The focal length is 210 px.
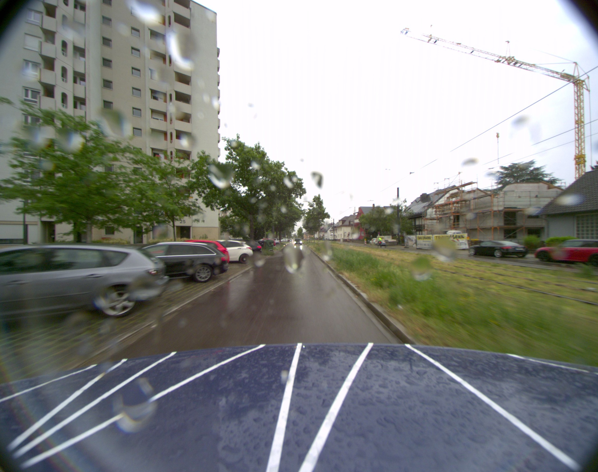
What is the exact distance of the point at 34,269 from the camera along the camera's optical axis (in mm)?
3696

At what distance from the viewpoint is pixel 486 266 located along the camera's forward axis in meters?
11.6

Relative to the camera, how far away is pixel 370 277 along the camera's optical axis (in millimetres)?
7489

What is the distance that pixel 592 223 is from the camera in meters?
17.7

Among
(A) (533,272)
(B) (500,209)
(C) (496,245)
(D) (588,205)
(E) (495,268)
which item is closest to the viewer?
(A) (533,272)

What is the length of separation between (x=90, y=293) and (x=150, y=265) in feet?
3.50

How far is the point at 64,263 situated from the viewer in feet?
14.4

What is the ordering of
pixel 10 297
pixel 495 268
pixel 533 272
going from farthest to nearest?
pixel 495 268
pixel 533 272
pixel 10 297

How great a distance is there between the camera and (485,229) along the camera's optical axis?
28.2 meters

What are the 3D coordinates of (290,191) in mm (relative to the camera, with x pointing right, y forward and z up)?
(-876, 18620, 4155)

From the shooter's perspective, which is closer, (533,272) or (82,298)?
(82,298)

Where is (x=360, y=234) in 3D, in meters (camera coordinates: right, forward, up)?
(21.41, 74.20, 1.55)

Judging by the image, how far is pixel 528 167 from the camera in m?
51.3

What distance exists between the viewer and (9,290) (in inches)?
131

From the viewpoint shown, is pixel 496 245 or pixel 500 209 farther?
pixel 500 209

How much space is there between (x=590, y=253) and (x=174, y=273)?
64.8ft

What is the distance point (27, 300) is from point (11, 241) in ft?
91.8

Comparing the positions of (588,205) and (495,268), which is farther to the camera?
(588,205)

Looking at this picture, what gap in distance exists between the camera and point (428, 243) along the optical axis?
26.4 metres

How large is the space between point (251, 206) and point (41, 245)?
2009 centimetres

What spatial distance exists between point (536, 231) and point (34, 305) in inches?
1843

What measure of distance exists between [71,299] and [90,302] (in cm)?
27

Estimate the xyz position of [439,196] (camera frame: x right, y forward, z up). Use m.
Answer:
(23.47, 35.38, 7.09)
